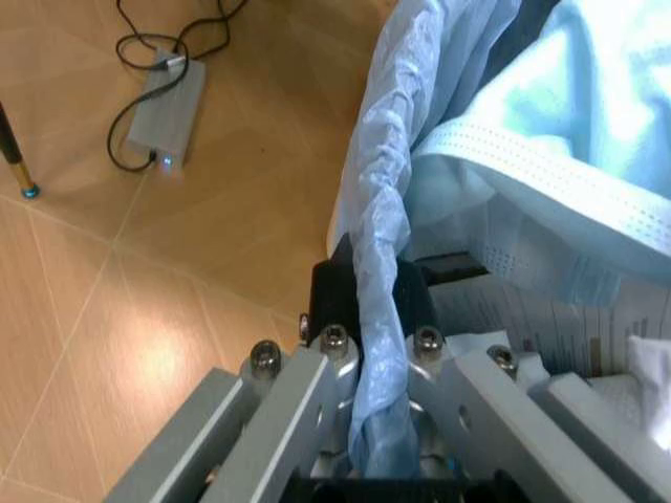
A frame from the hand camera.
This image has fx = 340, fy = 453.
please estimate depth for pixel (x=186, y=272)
approx. 87.1 centimeters
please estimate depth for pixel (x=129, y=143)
approx. 91.8 centimeters
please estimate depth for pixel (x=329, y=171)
approx. 107.7 centimeters
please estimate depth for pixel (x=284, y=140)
approx. 106.2 centimeters
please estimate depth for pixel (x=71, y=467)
approx. 70.0 centimeters
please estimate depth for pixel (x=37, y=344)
approx. 74.5 centimeters
